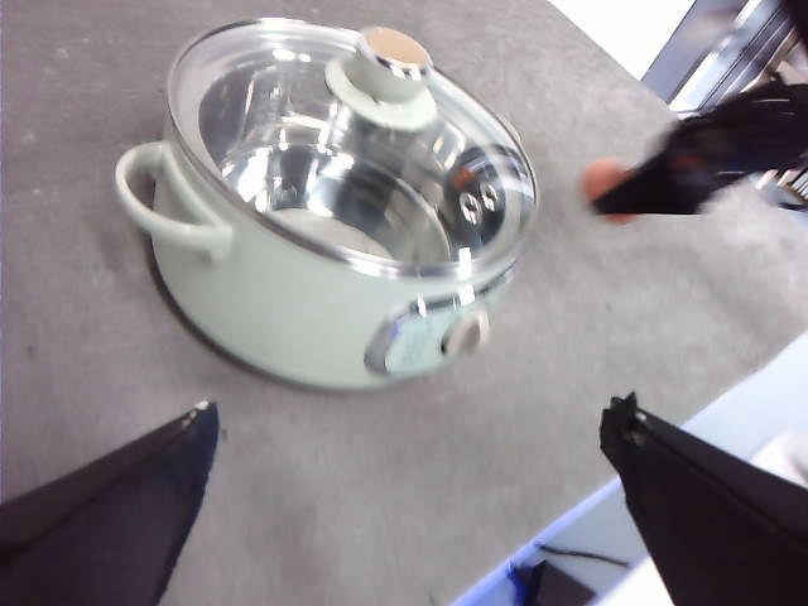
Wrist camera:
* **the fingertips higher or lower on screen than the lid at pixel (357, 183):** lower
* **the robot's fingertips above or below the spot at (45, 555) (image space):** above
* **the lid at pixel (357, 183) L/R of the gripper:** left
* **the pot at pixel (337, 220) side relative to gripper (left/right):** left
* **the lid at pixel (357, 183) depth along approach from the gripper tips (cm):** 33.7
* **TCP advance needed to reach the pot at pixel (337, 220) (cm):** 35.2
